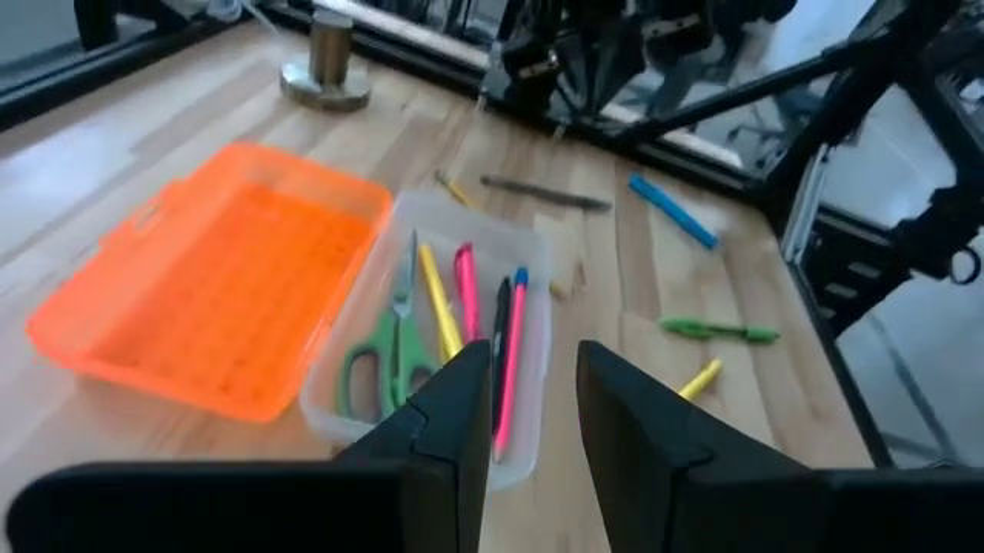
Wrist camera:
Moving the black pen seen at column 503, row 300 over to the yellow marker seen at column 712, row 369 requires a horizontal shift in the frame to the right.
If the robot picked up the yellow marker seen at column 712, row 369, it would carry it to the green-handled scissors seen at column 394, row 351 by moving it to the left in the frame.
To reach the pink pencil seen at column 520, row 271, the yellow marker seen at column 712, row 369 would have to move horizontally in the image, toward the left.
